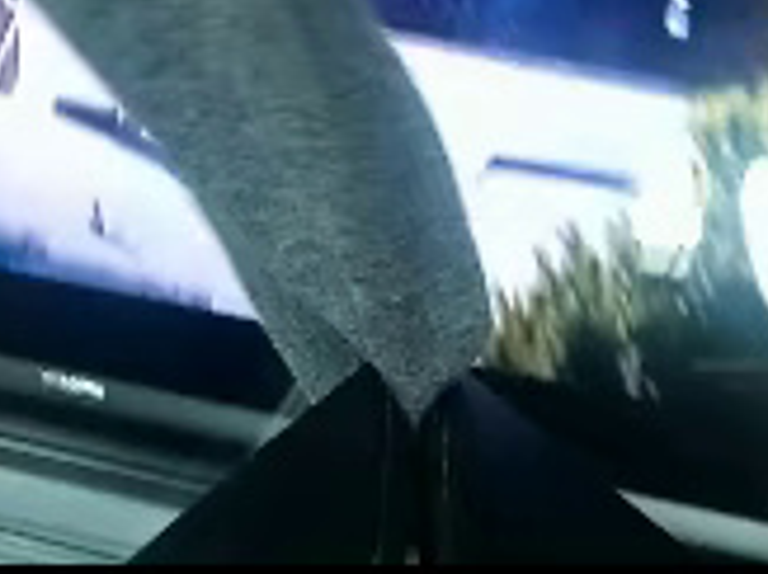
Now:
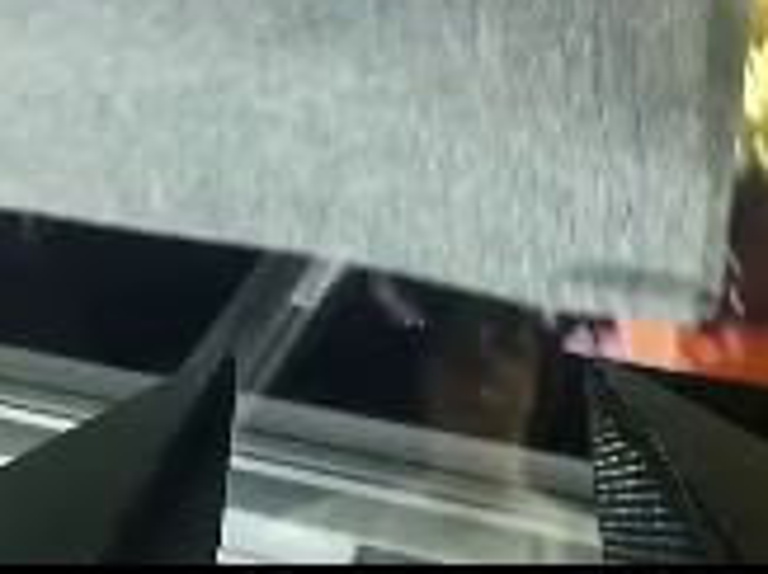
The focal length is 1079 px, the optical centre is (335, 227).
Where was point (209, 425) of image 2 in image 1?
on the gripper
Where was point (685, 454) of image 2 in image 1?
on the gripper
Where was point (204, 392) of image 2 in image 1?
on the gripper
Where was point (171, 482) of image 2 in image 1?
on the gripper
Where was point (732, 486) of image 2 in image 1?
on the gripper
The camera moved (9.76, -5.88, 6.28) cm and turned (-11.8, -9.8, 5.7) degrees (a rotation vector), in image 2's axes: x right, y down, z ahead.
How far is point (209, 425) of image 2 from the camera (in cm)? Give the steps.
Same point in image 1: it moves with the camera, so can't triangulate
Estimated depth ≈ 15.1 cm
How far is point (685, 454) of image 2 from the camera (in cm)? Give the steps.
Same point in image 1: it moves with the camera, so can't triangulate
Estimated depth ≈ 13.2 cm
